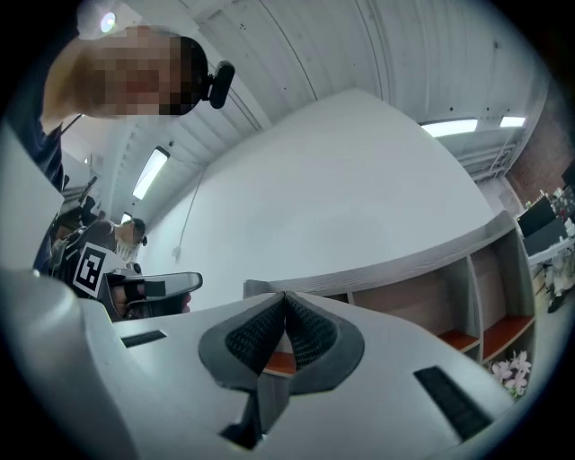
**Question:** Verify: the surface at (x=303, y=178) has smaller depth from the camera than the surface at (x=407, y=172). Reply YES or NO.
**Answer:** NO

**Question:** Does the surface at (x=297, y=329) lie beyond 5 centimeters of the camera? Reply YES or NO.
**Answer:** YES

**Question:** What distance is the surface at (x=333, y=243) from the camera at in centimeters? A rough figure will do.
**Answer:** 47

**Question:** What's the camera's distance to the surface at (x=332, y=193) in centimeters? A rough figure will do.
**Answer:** 55

